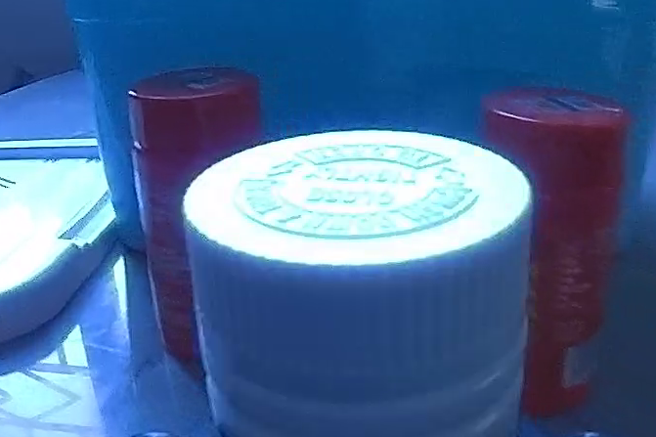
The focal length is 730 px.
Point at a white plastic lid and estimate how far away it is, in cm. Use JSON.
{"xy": [361, 263], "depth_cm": 7.0}
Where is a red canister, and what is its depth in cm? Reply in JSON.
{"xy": [562, 140], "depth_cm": 20.3}
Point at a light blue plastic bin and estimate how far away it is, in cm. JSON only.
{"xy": [388, 8], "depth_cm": 28.2}
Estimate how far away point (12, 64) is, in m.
0.917
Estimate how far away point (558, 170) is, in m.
0.206
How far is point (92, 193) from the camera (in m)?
0.399
